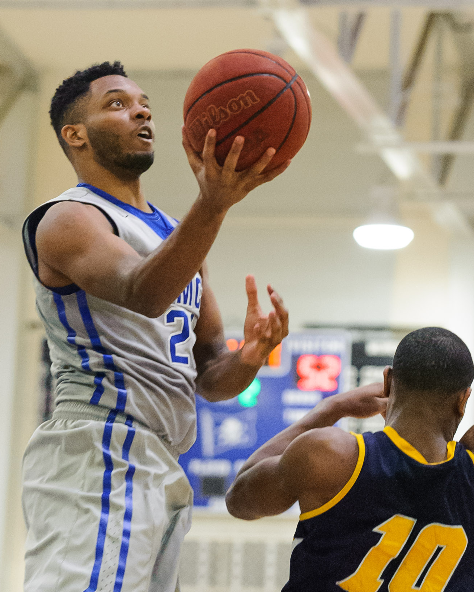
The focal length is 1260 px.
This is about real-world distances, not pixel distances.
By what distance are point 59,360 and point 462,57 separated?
10.4 m

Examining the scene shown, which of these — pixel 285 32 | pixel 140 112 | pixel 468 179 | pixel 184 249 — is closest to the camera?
pixel 184 249

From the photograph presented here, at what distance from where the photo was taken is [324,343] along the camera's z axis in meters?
12.7

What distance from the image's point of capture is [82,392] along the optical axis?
10.4 feet

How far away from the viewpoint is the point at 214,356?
3.63 meters

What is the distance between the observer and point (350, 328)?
12925 millimetres

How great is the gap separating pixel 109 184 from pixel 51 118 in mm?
294

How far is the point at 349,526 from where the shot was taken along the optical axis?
2815mm

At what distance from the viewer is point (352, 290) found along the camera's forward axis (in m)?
13.2

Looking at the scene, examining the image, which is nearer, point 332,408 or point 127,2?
point 332,408

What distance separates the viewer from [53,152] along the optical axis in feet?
46.1

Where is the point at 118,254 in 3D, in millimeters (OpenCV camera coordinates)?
(-275, -98, 2955)

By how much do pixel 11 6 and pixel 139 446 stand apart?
635 centimetres

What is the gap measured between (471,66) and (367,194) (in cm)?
173

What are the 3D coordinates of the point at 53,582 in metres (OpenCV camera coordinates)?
(-0.43, 0.67, 2.96)

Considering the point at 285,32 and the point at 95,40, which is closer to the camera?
the point at 285,32

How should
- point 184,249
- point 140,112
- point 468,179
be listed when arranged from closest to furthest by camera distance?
point 184,249 → point 140,112 → point 468,179

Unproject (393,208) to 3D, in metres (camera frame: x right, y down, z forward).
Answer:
(1.36, -0.76, 10.95)

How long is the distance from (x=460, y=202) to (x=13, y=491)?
5.64 meters

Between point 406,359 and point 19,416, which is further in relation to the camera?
point 19,416

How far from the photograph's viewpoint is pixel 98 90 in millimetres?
3399

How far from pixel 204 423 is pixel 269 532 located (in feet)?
4.20

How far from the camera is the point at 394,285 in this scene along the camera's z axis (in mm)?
13153
